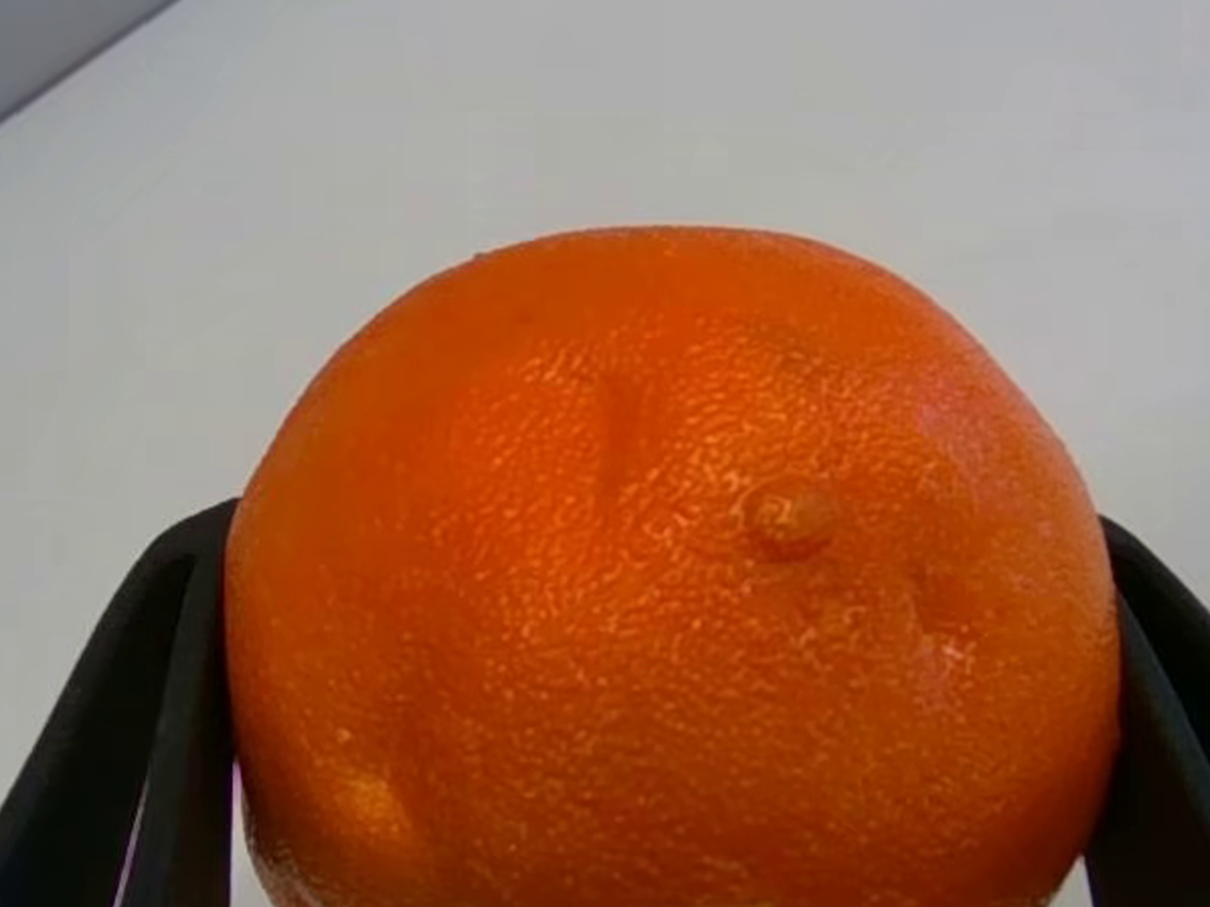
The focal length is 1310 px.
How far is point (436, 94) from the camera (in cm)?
25.8
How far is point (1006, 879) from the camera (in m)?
0.086
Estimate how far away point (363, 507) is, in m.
0.090
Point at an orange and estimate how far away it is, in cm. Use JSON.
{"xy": [672, 614], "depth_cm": 8.1}
